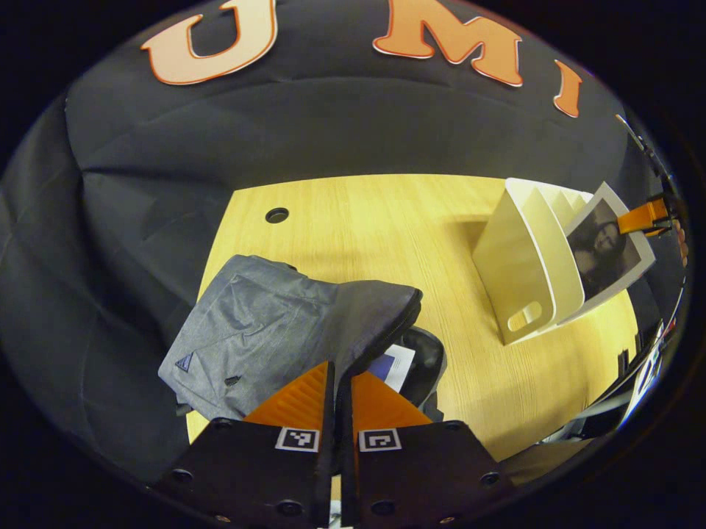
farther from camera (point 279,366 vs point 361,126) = point 361,126
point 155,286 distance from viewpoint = 603 mm
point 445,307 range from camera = 375 mm
